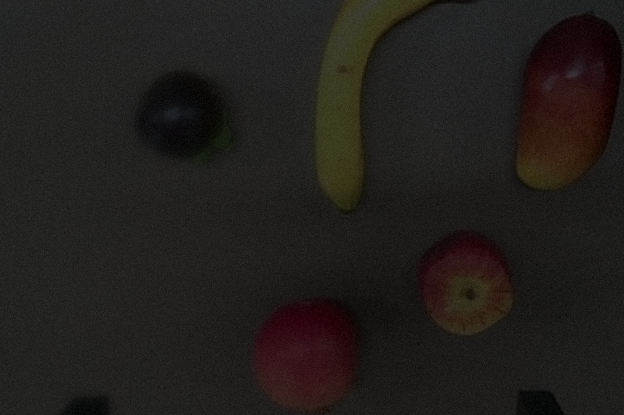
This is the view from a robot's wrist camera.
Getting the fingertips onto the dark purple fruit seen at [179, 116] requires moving 11.4 centimetres left, 5.8 centimetres up and 30.9 centimetres forward.
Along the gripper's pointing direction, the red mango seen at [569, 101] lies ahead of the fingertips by 28.3 centimetres.
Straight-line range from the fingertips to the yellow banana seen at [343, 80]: 32.4 centimetres.
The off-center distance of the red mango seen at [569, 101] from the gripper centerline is 14.3 centimetres right.
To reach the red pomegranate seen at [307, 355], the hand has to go left.
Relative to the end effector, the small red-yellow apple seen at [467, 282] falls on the right.
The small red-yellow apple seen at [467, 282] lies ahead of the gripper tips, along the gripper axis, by 29.7 centimetres.
